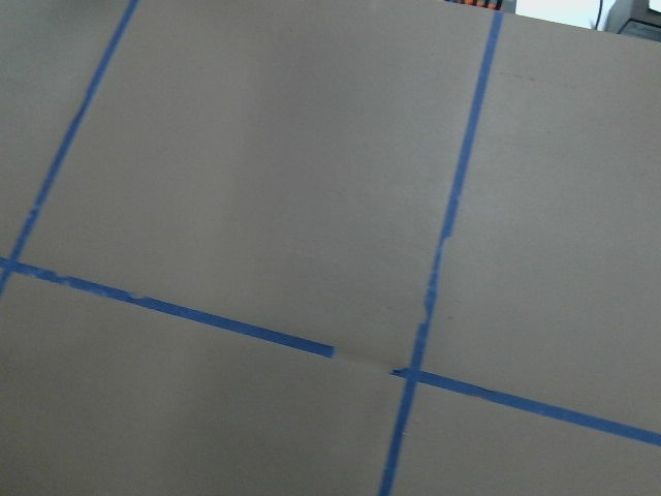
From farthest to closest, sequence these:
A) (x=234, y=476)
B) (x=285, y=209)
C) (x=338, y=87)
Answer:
(x=338, y=87)
(x=285, y=209)
(x=234, y=476)

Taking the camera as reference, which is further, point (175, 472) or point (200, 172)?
point (200, 172)

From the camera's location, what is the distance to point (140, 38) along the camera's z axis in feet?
1.726

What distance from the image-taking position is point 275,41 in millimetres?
520

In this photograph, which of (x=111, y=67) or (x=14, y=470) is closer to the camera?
(x=14, y=470)

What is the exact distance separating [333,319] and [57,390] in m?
0.252

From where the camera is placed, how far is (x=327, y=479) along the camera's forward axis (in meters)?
0.396

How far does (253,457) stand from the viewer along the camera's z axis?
15.83 inches

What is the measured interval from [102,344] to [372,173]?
11.75 inches

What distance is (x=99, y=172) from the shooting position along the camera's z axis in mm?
481

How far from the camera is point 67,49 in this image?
0.525 m

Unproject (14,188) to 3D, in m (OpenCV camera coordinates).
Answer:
(-0.318, -0.058, 0.478)

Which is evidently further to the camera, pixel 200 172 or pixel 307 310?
pixel 200 172

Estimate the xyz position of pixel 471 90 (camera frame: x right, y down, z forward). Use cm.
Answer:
(14.5, -16.2, 49.7)

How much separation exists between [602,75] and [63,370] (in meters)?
0.602

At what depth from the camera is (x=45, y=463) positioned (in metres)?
0.404

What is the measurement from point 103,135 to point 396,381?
38.0 cm

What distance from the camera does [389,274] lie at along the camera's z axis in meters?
0.444

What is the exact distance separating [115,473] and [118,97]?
14.44 inches

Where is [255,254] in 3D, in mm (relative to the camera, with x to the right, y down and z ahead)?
(-72, 8, 453)

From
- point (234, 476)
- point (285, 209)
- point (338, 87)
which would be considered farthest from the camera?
point (338, 87)

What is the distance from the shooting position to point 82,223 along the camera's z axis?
1.529 ft
